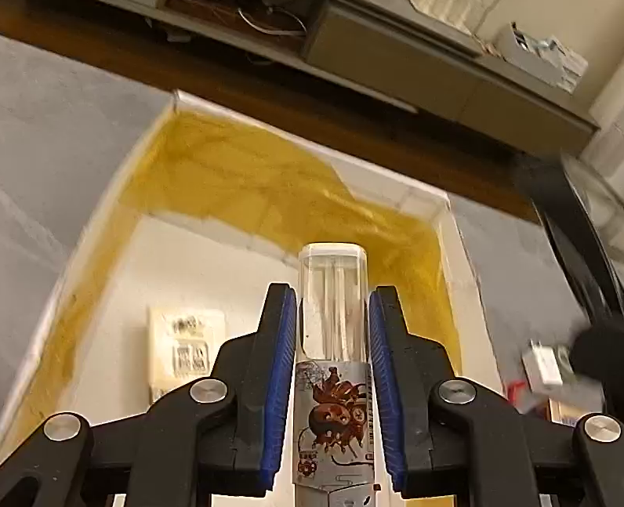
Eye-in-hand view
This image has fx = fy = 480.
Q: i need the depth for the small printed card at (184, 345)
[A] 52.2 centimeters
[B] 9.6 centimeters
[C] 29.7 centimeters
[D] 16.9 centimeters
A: C
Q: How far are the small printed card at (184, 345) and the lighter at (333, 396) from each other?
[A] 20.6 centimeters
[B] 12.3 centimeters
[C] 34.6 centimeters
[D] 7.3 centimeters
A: A
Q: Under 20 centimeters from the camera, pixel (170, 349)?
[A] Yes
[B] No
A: B
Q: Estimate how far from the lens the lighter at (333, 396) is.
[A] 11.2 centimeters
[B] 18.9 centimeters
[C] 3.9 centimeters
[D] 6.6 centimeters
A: A
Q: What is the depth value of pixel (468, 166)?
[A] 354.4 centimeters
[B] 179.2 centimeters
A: B
